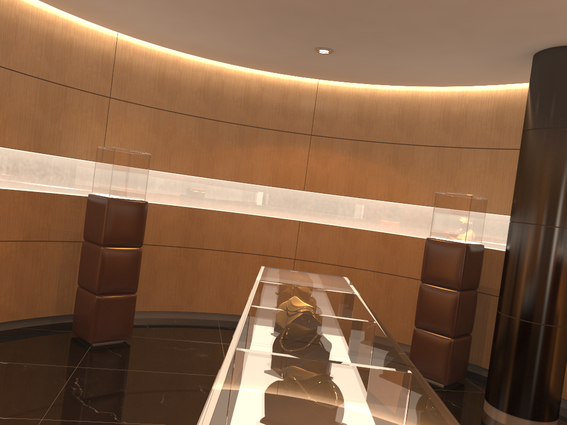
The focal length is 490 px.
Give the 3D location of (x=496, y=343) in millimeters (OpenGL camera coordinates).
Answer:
(1938, -1197, -4469)

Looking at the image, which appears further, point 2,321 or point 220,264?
point 220,264

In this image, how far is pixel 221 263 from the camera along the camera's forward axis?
643 cm

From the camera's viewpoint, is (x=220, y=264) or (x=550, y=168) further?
(x=220, y=264)

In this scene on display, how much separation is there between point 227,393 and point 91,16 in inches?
195

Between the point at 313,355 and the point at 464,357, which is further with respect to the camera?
the point at 464,357

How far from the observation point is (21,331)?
508 cm

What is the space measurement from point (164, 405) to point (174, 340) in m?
1.67

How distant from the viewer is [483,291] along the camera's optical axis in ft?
18.5

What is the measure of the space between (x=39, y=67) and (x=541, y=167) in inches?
192

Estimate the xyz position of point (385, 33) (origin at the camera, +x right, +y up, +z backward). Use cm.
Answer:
(92, 162, -444)

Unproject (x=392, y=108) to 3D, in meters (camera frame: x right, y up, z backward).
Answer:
(1.40, 1.34, -6.31)

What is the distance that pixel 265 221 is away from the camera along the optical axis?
651 cm

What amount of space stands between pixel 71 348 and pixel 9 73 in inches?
107

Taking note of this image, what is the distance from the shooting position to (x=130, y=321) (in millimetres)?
5131

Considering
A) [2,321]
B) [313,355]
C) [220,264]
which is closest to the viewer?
[313,355]

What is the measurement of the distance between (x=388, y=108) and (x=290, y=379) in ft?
18.0

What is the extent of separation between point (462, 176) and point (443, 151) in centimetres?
38

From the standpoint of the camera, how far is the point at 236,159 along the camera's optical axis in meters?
6.41

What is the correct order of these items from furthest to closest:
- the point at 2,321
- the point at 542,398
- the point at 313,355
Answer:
the point at 2,321
the point at 542,398
the point at 313,355

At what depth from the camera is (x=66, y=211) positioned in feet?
17.6

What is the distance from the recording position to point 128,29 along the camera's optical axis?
530 centimetres

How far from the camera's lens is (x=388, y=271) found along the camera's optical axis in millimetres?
6275
